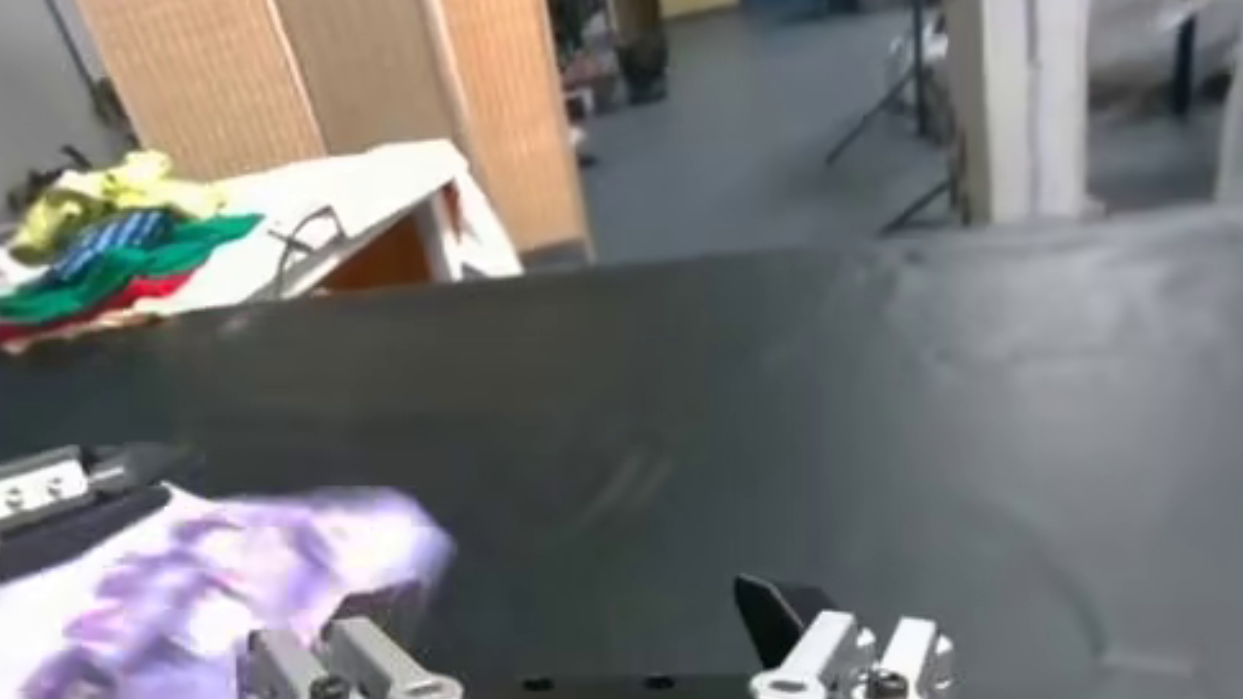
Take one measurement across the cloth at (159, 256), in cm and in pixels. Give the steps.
Real size ~ 32.0 cm
Edge pixels: (0, 318), (261, 218)
Size in pixels = sqrt((261 - 0)**2 + (318 - 218)**2) = 280 px
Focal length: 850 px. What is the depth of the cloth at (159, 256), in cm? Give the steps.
Depth = focal length * real size / size in pixels = 850 * 32.0 / 280 = 97.1 cm
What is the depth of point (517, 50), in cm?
246.8
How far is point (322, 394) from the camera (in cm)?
59.9
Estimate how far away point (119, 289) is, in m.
0.88
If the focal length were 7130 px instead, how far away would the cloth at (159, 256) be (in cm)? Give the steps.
Depth = focal length * real size / size in pixels = 7130 * 32.0 / 280 = 814.9 cm
